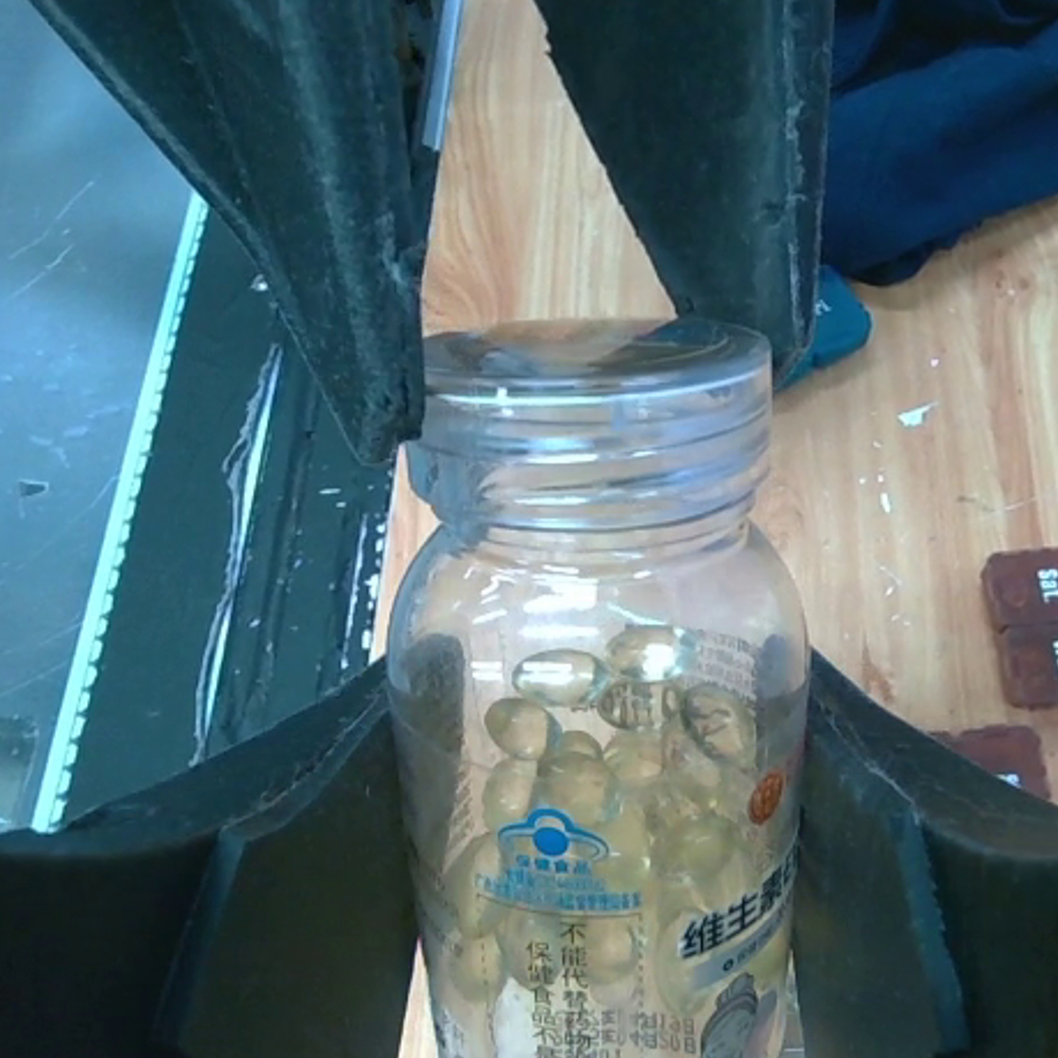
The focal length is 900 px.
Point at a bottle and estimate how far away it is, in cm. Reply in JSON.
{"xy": [598, 658], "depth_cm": 8.5}
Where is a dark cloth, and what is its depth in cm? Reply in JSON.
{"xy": [983, 102], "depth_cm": 36.5}
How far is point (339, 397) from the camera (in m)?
0.086
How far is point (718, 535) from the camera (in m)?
0.090
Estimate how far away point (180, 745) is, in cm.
35.8
